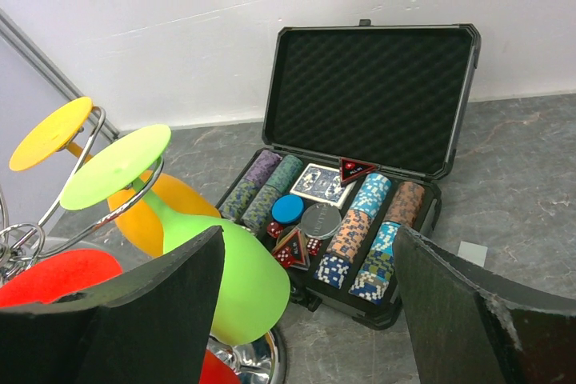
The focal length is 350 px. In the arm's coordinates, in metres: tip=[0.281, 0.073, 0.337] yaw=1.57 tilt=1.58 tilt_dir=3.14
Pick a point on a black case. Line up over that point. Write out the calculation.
Black case: pixel (370, 88)
Spot straight below the gripper: below the image
Gap right in the image ≈ 0.035 m
Gap up in the image ≈ 0.391 m
Image right, in the arm's axes = (cos(yaw), sin(yaw)) = (cos(1.57), sin(1.57)) = (0.001, 1.000)
Image up, in the arm's axes = (-sin(yaw), cos(yaw)) = (-1.000, 0.001)
Move = gap right · image right + gap up · image up = 0.035 · (0.001, 1.000) + 0.391 · (-1.000, 0.001) = (-0.391, 0.035) m
New position = tip + move = (0.281, 0.073) + (-0.391, 0.035) = (-0.110, 0.108) m
Length of the move = √((-0.391)² + 0.035²) = 0.393 m
Already lined up (within 0.02 m)? 0.393 ≥ 0.02, so no
